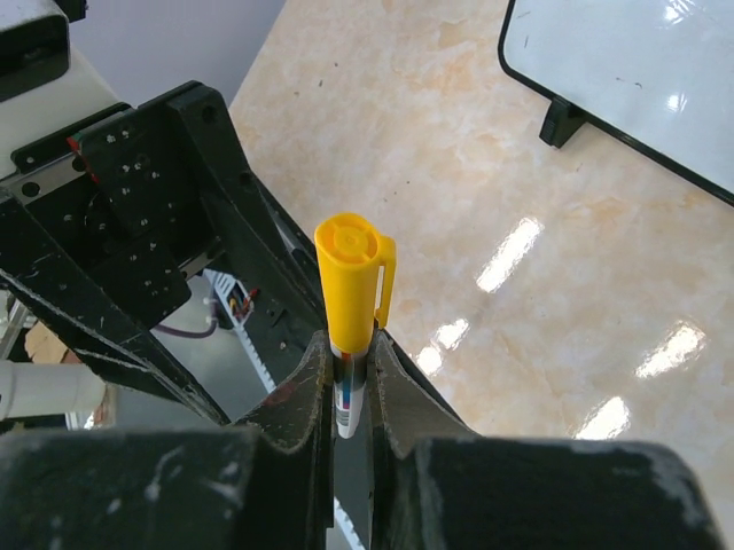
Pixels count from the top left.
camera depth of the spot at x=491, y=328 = 33.3 cm
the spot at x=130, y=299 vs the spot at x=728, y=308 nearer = the spot at x=130, y=299
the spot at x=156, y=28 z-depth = 60.9 cm
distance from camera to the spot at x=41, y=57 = 15.2 cm
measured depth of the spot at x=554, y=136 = 30.7 cm
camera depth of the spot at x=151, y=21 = 60.2 cm
